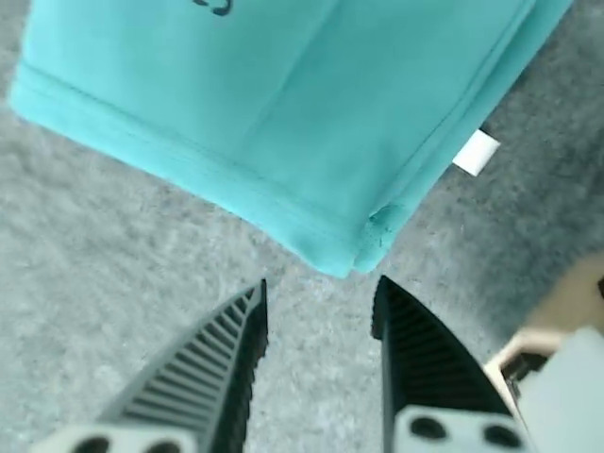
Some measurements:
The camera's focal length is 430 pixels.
1. Report the depth value at the point at (596, 296).
16.1 cm
2. Would the point at (312, 365) be farther from the viewpoint than the white label seen at (474, 150)?
yes
3. For this image, determine the depth of the point at (350, 159).
13.3 cm
4. How far does the point at (350, 159) sit from the white label seen at (474, 150)?
4.7 cm
5. Measure the point at (89, 319) to the point at (289, 252), straight line.
10.1 cm
6. How far are the point at (312, 365) and the point at (461, 217) from each other?
9.0 cm
